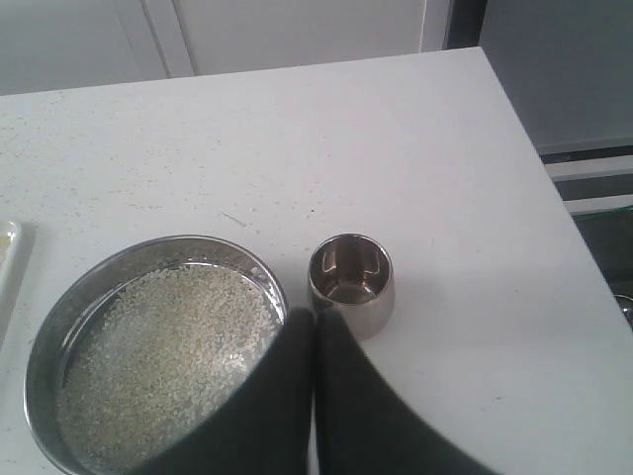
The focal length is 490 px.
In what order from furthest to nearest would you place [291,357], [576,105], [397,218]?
1. [576,105]
2. [397,218]
3. [291,357]

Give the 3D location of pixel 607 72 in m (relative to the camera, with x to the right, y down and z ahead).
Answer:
(0.565, -0.275, 0.952)

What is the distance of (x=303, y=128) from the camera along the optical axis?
24.03 inches

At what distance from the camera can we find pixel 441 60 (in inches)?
26.50

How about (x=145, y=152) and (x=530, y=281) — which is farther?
(x=145, y=152)

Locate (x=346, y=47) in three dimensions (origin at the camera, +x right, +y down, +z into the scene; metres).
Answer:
(0.052, -0.280, 0.814)

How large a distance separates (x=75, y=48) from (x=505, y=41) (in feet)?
2.396

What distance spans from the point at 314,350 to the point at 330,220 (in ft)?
1.374

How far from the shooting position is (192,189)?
559 mm

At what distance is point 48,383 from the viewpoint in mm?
408

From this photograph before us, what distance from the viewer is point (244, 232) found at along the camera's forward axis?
1.682 ft

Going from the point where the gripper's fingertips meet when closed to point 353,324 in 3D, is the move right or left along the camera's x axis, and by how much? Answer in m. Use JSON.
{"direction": "right", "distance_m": 0.031}

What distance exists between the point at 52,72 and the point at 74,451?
664 mm

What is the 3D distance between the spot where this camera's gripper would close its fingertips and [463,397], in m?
0.313

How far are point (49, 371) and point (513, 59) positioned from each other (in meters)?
0.870

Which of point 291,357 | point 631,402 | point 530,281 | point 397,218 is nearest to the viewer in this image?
point 291,357

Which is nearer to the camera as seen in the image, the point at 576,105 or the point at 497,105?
the point at 497,105

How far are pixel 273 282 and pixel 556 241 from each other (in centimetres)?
27.3

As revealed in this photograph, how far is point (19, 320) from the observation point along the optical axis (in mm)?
467

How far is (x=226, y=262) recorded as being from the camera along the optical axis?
472 mm

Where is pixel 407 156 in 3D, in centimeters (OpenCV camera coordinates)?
(10.7, -6.7, 56.2)

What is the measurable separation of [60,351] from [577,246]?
0.478 metres

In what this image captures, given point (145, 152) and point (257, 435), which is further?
point (145, 152)

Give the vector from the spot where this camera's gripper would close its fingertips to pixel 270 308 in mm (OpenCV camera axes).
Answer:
(-41, 54, 333)

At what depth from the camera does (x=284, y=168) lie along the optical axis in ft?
1.864

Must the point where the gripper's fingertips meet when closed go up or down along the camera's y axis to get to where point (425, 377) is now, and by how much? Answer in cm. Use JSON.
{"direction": "down", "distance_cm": 10.1}

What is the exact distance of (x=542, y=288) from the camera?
0.442 metres
